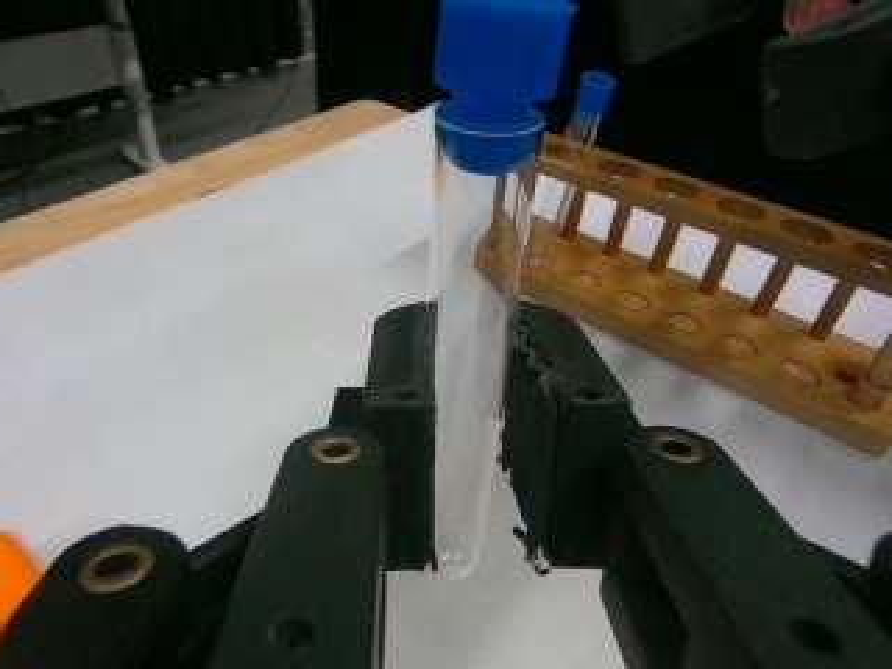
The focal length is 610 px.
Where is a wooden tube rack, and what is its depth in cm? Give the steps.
Location: (829, 380)
Endpoints: (723, 385), (780, 207)
Size in the image = √((780 − 723)² + (385 − 207)²) = 187 px
Physical size ≈ 9.1 cm
Depth = focal length × physical size ÷ size in the image = 610 × 9.1 ÷ 187 = 29.7 cm
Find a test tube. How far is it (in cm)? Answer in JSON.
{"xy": [500, 37], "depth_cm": 5.8}
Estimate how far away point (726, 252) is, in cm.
32.8
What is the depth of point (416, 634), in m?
0.21
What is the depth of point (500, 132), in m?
0.06
